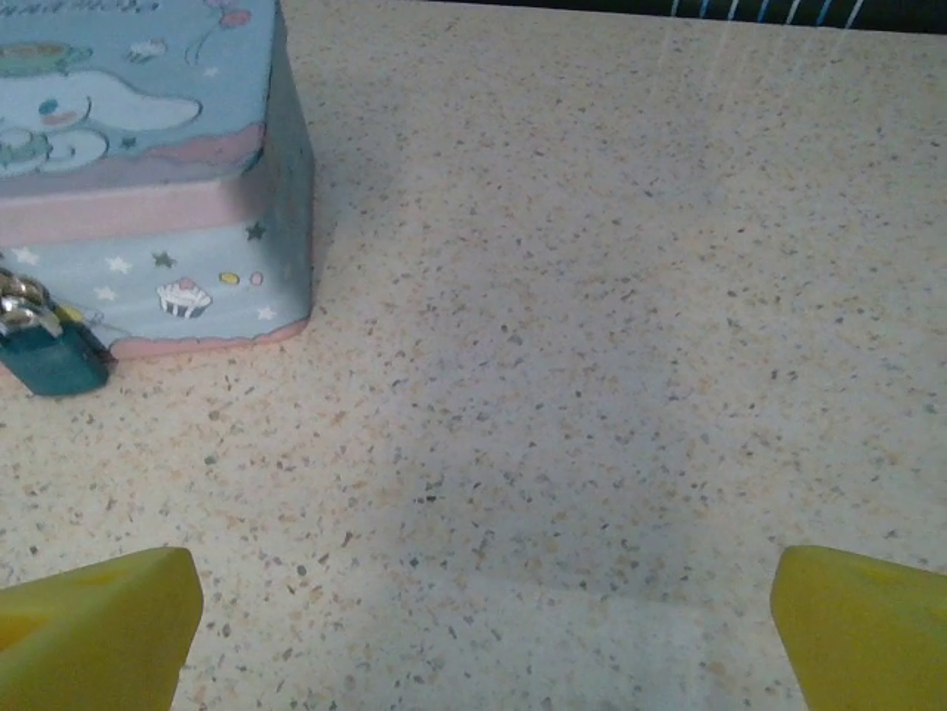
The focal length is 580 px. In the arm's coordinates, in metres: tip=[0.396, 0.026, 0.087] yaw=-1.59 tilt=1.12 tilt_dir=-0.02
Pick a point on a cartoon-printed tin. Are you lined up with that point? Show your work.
Cartoon-printed tin: at (156, 154)
Spot straight below the gripper: (480, 669)
Offset right in the picture ≈ -0.093 m
Offset up in the picture ≈ 0.118 m
Picture right, in the arm's axes = (cos(yaw), sin(yaw)) = (cos(-1.59), sin(-1.59)) = (-0.019, -1.000)
Picture up, in the arm's axes = (-sin(yaw), cos(yaw)) = (1.000, -0.019)
Move = offset right × picture right + offset up × picture up = -0.093 × (-0.019, -1.000) + 0.118 × (1.000, -0.019) = (0.120, 0.091) m
Target = tip + move = (0.396, 0.026) + (0.120, 0.091) = (0.516, 0.117) m
Distance to move = √(0.120² + 0.091²) = 0.151 m
Lined up (within 0.02 m)? 0.151 ≥ 0.02, so no
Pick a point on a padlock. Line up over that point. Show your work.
Padlock: at (45, 348)
Spot straight below the gripper: (480, 669)
Offset right in the picture ≈ -0.142 m
Offset up in the picture ≈ 0.088 m
Picture right, in the arm's axes = (cos(yaw), sin(yaw)) = (cos(-1.59), sin(-1.59)) = (-0.019, -1.000)
Picture up, in the arm's axes = (-sin(yaw), cos(yaw)) = (1.000, -0.019)
Move = offset right × picture right + offset up × picture up = -0.142 × (-0.019, -1.000) + 0.088 × (1.000, -0.019) = (0.091, 0.140) m
Target = tip + move = (0.396, 0.026) + (0.091, 0.140) = (0.487, 0.166) m
Distance to move = √(0.091² + 0.140²) = 0.167 m
Lined up already (within 0.02 m)? 0.167 ≥ 0.02, so no
